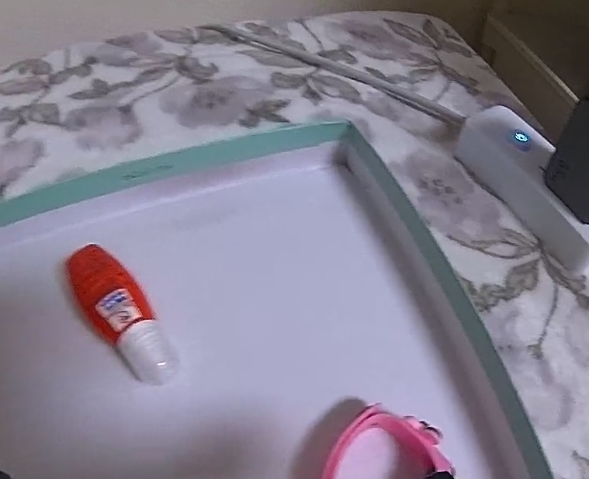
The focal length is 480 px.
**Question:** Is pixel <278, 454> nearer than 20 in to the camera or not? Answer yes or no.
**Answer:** Yes

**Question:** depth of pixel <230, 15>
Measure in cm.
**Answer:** 41.8 cm

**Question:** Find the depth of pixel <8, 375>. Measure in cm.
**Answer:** 18.5 cm

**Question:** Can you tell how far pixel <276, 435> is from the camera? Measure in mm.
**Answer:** 181 mm

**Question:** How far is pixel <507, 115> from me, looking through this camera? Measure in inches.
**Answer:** 11.6 in

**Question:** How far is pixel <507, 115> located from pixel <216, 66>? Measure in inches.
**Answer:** 8.4 in

